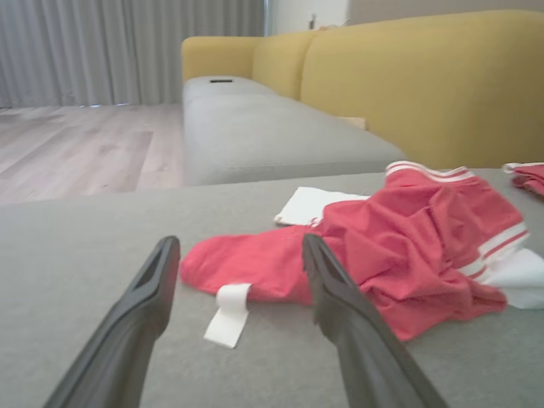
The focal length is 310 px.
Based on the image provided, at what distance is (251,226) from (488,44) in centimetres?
71.2

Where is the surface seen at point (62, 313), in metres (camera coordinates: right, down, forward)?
(-0.174, 0.091, 0.234)

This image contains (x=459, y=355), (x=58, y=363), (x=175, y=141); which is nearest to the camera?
(x=58, y=363)

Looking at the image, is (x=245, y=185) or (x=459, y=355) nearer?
(x=459, y=355)

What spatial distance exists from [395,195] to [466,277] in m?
0.087

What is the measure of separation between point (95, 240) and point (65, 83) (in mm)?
3842

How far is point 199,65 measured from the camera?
2.758m

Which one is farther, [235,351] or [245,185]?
[245,185]

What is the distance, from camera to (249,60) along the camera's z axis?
109.00 inches

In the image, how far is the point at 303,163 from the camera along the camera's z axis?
0.747 meters

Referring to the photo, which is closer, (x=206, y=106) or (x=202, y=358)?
(x=202, y=358)

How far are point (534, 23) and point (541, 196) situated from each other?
45.1 cm

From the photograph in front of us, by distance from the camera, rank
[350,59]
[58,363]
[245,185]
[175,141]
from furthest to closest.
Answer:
[175,141]
[350,59]
[245,185]
[58,363]

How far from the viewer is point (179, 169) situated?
1637mm

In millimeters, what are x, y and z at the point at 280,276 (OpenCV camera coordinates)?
(7, 60, 256)

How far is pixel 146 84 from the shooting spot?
3.475 meters

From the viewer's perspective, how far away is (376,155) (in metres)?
0.818

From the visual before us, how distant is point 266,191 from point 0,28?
13.343 ft

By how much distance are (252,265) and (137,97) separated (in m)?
3.806

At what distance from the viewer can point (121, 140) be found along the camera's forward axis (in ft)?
6.842

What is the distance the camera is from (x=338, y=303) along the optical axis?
78 millimetres

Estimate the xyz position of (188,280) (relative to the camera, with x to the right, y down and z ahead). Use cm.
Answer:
(-7.5, 6.8, 27.0)

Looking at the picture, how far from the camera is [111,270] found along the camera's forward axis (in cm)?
28.4
